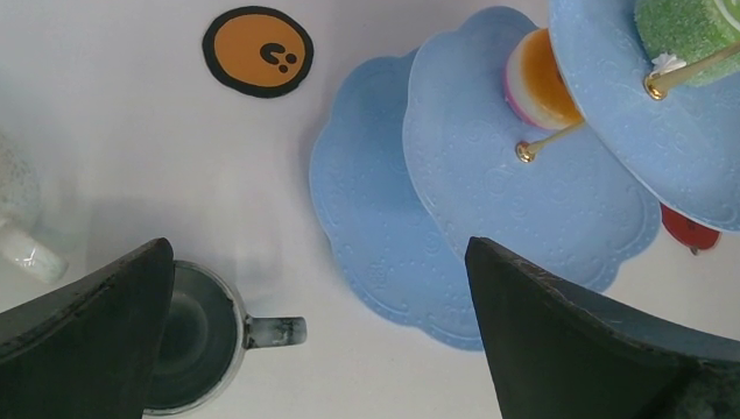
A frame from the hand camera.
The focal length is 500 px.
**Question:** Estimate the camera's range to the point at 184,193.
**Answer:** 14.0 inches, roughly.

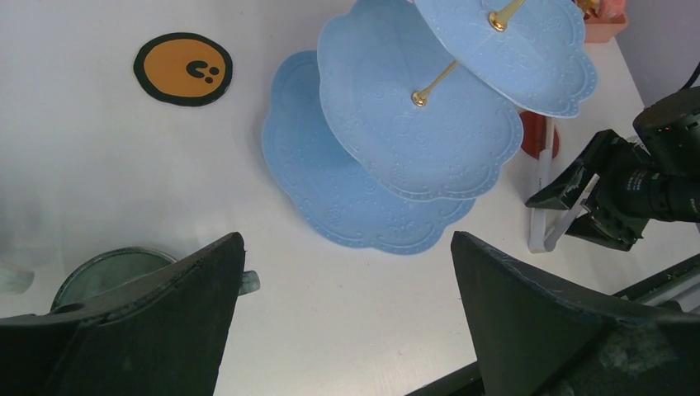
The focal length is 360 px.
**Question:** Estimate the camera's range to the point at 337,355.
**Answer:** 13.3 inches, roughly.

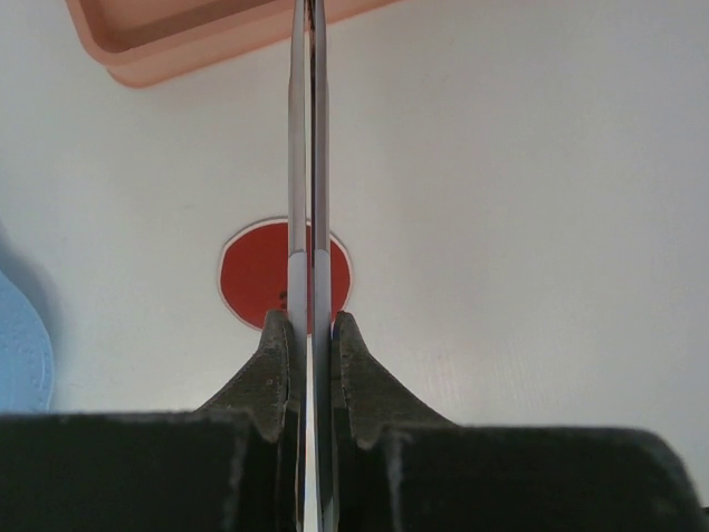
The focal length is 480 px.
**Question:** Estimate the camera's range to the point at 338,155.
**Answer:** 12.0 inches, roughly.

